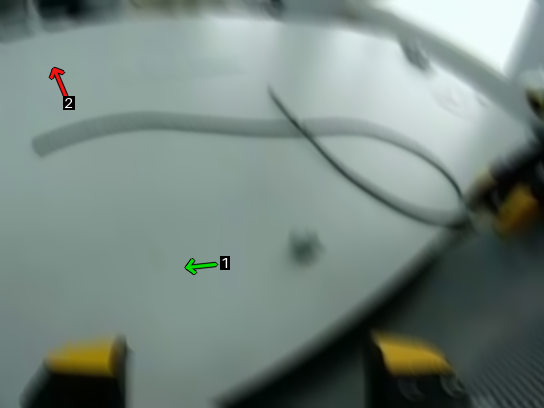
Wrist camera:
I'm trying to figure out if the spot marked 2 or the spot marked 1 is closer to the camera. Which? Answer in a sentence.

Of the spot marked 2 and the spot marked 1, the lower depth value goes to the spot marked 1.

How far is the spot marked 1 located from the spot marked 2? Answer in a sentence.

The 3D distance between the spot marked 1 and the spot marked 2 comes to 59.1 centimeters.

